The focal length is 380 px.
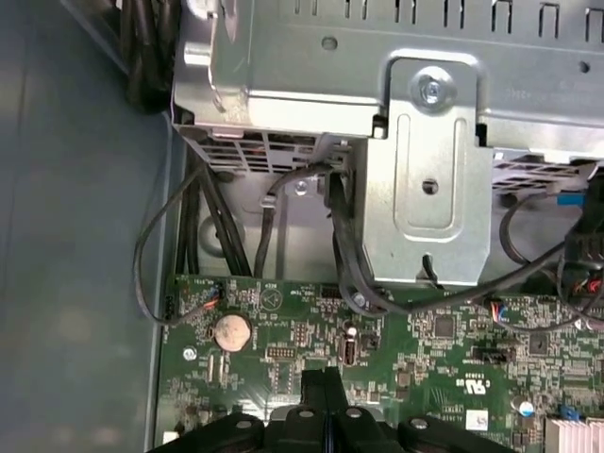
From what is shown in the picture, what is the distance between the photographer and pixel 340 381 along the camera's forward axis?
0.458 ft

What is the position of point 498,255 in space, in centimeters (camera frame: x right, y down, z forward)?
(12.6, 1.6, 23.5)

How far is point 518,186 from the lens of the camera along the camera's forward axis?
0.214m

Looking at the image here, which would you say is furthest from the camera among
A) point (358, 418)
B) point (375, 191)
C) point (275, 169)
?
point (275, 169)

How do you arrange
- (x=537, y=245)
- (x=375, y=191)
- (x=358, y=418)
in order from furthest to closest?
(x=537, y=245) → (x=375, y=191) → (x=358, y=418)

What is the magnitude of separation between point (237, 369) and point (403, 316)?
0.100 metres

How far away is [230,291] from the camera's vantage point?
0.705 feet

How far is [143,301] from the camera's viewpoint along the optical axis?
0.175 m

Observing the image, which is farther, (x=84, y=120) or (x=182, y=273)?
(x=182, y=273)

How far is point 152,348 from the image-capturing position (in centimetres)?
20.5

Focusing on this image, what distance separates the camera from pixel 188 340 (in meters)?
0.212

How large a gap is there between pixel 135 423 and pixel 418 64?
0.687ft

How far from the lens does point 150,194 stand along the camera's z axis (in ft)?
0.614

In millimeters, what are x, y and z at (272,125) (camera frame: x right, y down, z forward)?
(-10, -40, 140)

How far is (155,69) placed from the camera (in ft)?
0.445

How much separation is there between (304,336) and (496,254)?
0.132 meters

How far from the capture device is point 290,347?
0.704 ft

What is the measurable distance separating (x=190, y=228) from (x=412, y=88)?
0.493 ft

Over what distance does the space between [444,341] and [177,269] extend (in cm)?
16.3

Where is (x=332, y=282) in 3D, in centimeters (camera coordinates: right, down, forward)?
(2.0, 3.2, 23.0)

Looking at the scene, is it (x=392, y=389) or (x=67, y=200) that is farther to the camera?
(x=392, y=389)
